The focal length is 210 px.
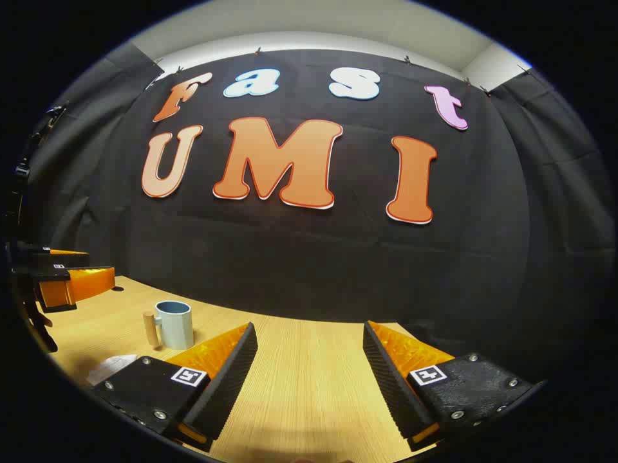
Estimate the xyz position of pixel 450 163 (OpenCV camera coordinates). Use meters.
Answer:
(0.449, -0.250, 0.508)

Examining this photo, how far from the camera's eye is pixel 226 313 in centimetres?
53.7

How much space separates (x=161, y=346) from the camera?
0.262 meters

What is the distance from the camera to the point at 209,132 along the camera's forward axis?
22.50 inches

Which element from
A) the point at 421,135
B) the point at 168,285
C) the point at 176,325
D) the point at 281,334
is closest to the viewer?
the point at 176,325

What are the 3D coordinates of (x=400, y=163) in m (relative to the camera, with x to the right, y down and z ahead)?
(0.259, -0.222, 0.516)

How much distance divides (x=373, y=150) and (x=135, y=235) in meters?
0.905

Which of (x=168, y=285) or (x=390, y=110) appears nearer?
(x=390, y=110)

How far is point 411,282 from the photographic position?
1.754 ft

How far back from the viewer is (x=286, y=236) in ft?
1.841

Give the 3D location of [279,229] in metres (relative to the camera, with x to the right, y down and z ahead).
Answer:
(-0.082, -0.005, 0.562)

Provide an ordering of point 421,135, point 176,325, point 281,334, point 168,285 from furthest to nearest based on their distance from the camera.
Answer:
point 168,285 > point 421,135 > point 281,334 > point 176,325

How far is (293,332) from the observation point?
47.1 cm

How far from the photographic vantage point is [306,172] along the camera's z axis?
542 millimetres

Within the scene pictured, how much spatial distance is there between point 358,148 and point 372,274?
40.4 cm

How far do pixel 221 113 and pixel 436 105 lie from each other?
30.65 inches

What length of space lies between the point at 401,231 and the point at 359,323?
0.338m

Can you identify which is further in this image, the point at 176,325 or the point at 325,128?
the point at 325,128

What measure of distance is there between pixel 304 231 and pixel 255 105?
20.40 inches

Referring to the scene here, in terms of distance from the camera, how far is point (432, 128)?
1.683ft

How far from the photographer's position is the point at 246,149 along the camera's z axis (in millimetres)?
555

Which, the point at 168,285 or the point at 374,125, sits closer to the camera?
the point at 374,125

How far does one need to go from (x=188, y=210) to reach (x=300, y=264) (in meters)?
0.408
